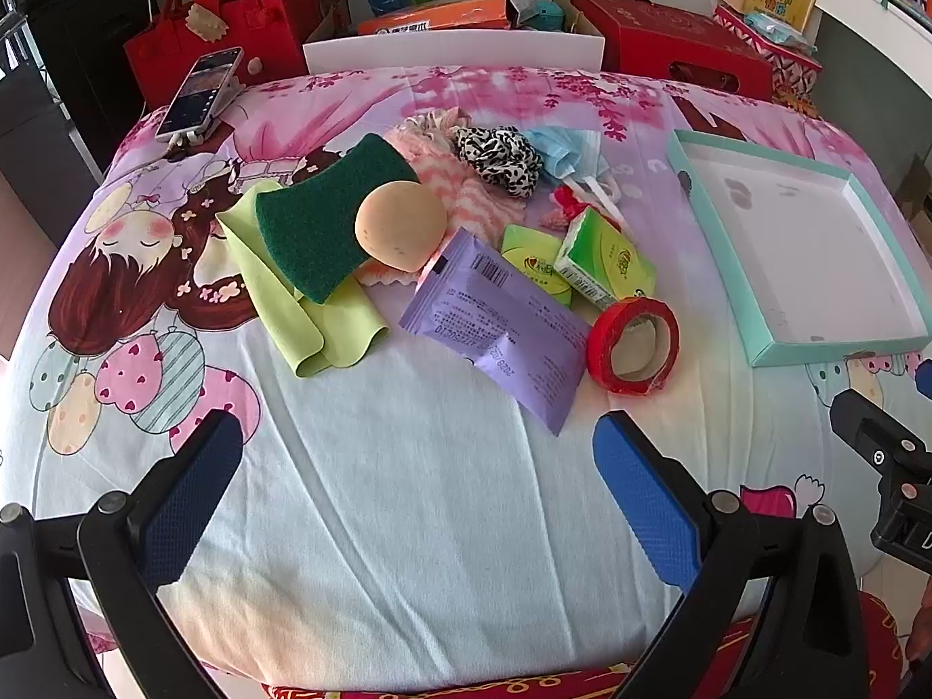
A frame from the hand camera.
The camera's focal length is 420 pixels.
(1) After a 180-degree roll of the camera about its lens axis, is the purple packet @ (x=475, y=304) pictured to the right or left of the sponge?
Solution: left
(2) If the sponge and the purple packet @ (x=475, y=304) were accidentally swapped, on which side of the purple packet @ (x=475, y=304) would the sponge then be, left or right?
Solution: right
